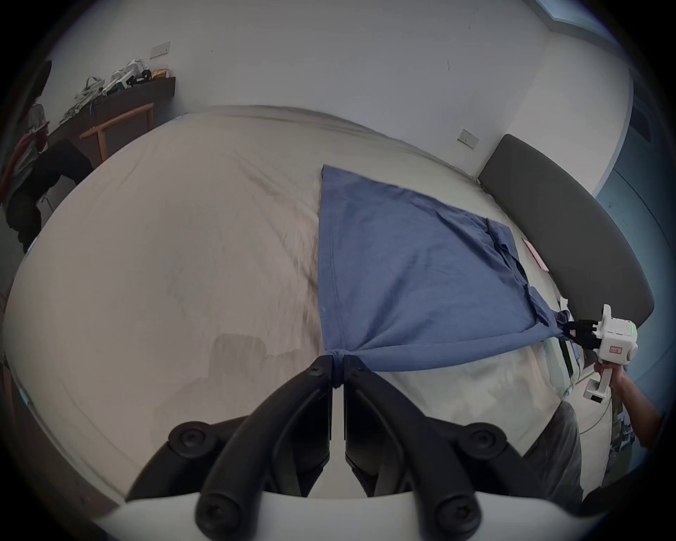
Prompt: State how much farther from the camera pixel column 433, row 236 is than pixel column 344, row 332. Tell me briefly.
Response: That's about 16.5 cm.

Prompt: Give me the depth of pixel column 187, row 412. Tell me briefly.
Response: 11.5 cm or so.

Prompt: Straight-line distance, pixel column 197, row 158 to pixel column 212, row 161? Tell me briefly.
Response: Close to 5.0 cm.

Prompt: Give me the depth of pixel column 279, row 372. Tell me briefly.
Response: Around 16.8 cm.

